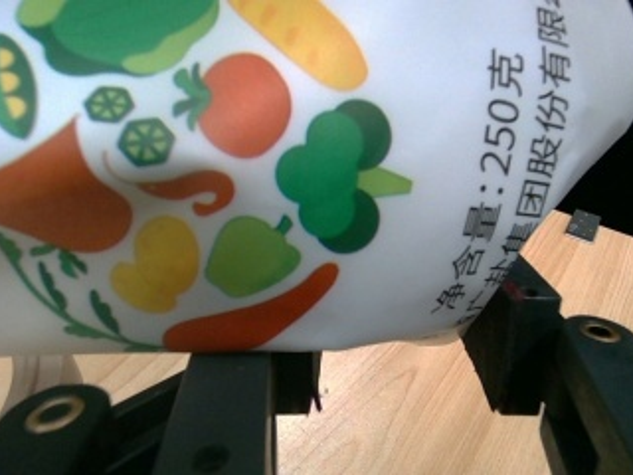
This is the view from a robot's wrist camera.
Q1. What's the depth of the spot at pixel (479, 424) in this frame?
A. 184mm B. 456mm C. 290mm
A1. A. 184mm

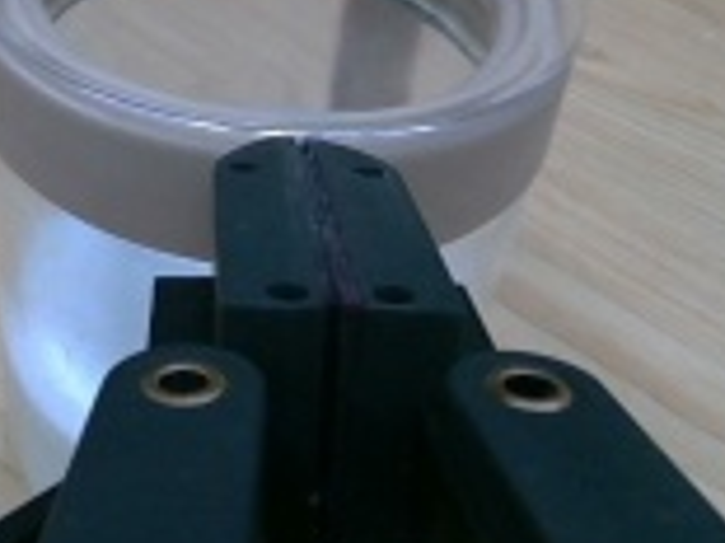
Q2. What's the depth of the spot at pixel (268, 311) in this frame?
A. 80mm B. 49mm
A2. A. 80mm

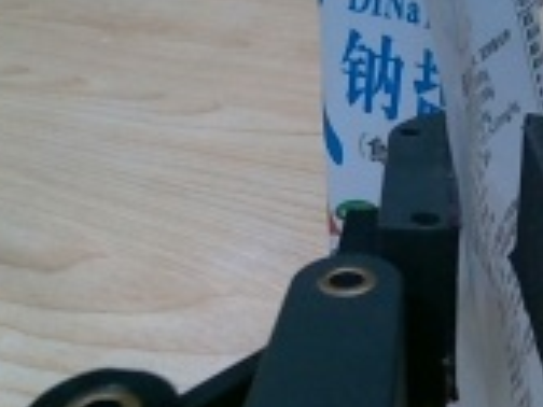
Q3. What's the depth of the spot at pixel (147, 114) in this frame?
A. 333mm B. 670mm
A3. A. 333mm

